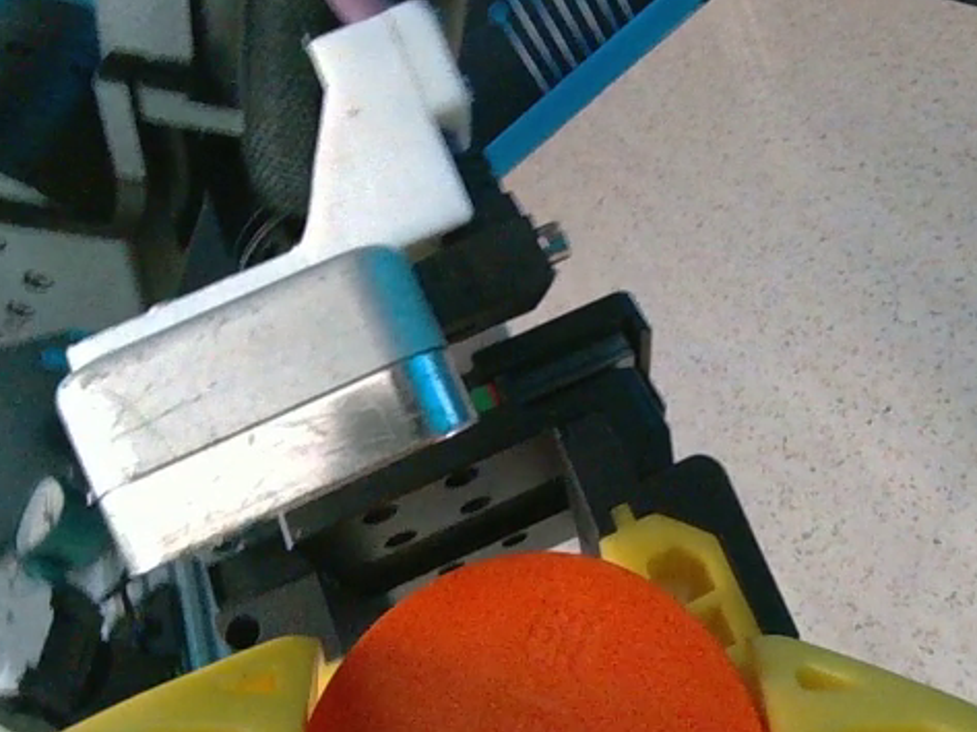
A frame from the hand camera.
<question>What's the straight-line gap from fingertip to the round orange cap seen at (540,728)?
Options: 10mm | 21mm</question>
<answer>21mm</answer>
